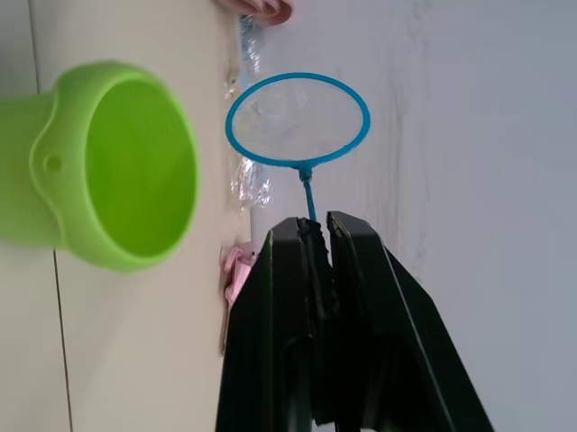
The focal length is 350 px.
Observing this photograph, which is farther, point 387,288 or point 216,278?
point 216,278

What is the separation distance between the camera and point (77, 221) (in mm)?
147

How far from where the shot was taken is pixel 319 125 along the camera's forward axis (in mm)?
182

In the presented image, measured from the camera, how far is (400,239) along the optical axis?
23.34 inches

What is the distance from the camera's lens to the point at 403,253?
1.930 ft

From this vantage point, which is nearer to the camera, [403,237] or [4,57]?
[4,57]

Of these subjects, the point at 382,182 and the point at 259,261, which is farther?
the point at 382,182

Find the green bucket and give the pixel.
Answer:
(107, 171)

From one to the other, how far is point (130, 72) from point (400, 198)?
487 millimetres

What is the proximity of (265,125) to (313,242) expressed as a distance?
0.12 m

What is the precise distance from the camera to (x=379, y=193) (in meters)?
0.59

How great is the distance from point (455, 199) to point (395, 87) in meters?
0.20

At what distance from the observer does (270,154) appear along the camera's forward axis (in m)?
0.17

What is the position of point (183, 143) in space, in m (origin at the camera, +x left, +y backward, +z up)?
(0.063, -0.211, 0.042)

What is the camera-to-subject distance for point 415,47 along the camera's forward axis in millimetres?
545

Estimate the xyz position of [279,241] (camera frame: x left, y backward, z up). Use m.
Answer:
(0.002, -0.074, -0.006)

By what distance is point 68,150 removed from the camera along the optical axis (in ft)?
0.46

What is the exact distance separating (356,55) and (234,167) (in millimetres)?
271
